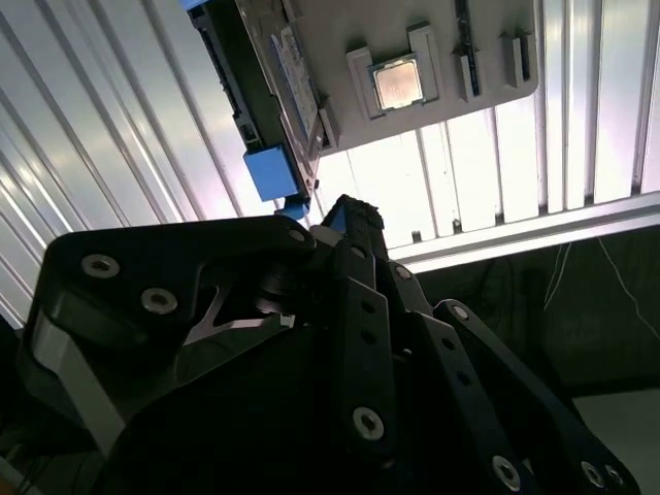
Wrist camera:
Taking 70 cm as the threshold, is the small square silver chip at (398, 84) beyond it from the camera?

no

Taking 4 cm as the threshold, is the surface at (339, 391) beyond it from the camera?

yes

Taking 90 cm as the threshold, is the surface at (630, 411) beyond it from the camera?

yes

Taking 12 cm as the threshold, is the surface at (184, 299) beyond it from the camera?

no

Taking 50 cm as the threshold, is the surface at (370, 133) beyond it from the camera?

no

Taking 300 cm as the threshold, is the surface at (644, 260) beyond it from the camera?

no

